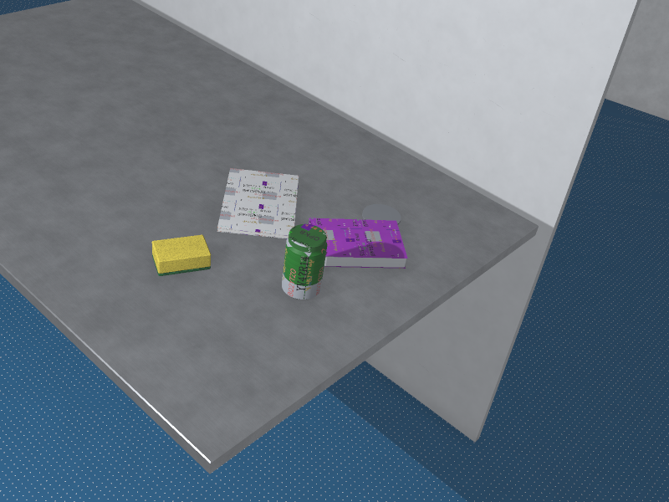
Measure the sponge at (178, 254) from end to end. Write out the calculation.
Physical size: about 10.4 cm
Edge pixels: (153, 258), (209, 251)
Apparent size = sqrt((209 - 153)^2 + (258 - 251)^2) = 56 px
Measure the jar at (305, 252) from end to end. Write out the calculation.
Physical size: about 14.1 cm
Edge pixels: (300, 299), (308, 224)
Apparent size = sqrt((308 - 300)^2 + (299 - 224)^2) = 75 px
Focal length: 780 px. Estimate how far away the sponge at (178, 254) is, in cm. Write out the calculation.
Depth = focal length * physical size / apparent size = 780 * 10.4 / 56 = 144.9 cm
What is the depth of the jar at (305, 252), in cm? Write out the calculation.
Depth = focal length * physical size / apparent size = 780 * 14.1 / 75 = 146.6 cm
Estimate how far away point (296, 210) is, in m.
1.69
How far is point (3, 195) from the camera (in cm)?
160.9
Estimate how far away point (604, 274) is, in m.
3.04
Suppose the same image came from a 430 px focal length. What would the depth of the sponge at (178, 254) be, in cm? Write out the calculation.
Depth = focal length * physical size / apparent size = 430 * 10.4 / 56 = 79.9 cm
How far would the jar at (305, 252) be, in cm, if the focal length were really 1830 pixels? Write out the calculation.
Depth = focal length * physical size / apparent size = 1830 * 14.1 / 75 = 344.0 cm
